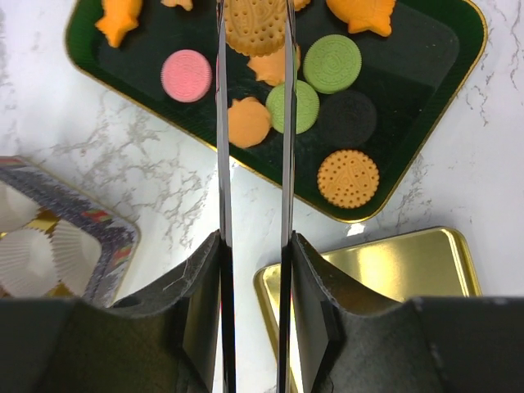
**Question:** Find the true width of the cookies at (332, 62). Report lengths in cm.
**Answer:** 4.7 centimetres

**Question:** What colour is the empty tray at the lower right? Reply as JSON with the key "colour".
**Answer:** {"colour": "gold"}

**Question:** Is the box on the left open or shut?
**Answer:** The box on the left is open.

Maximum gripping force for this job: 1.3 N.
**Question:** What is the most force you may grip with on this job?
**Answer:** 1.3 N

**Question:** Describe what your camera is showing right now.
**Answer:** A pair of long, thin gripper fingers reaches over a dark tray of colourful cookie-like pieces, with a gold tray and a box holding pale paper cups nearby on a marble-patterned surface.

